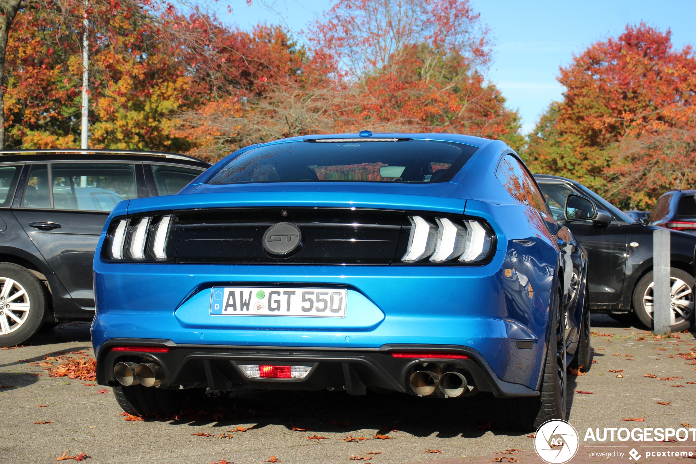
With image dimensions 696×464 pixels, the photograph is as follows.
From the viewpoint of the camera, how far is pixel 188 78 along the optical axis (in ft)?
91.9

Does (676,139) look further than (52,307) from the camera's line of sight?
Yes

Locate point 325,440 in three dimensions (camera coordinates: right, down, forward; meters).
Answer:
(-0.11, 1.07, 3.69)

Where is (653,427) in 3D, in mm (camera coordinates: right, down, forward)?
(1670, 1068, 3945)

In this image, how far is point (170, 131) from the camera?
1098 inches

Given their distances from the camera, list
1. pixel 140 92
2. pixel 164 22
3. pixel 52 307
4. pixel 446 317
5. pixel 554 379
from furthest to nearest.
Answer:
pixel 140 92 > pixel 164 22 > pixel 52 307 > pixel 554 379 > pixel 446 317

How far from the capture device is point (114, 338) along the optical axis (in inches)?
132

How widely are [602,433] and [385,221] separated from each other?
175 cm

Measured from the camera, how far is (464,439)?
371cm

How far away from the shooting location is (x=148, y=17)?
1193cm

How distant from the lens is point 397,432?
12.7 feet

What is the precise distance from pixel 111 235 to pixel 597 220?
400 cm

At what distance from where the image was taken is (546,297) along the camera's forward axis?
351 cm

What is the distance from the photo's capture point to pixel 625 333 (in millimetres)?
8202

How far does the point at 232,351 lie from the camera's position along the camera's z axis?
319 centimetres

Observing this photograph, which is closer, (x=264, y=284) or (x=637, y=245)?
(x=264, y=284)

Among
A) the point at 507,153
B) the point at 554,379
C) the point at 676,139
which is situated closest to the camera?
the point at 554,379

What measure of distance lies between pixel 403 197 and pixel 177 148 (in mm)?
30438

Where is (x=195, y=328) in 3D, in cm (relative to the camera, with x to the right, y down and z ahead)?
(-68, 43, 322)

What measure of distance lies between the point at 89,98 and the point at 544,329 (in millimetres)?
16379

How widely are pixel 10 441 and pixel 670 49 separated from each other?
155 ft

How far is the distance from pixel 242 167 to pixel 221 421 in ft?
4.78
